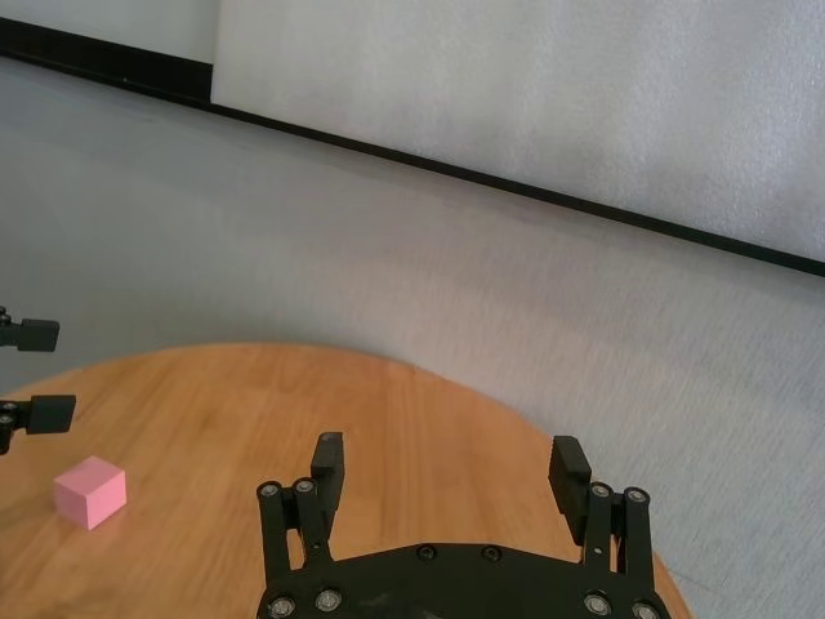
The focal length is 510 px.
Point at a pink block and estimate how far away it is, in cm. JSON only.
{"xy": [89, 490], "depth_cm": 33.2}
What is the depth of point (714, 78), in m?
0.404
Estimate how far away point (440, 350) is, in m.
0.617
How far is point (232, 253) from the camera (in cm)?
72.2
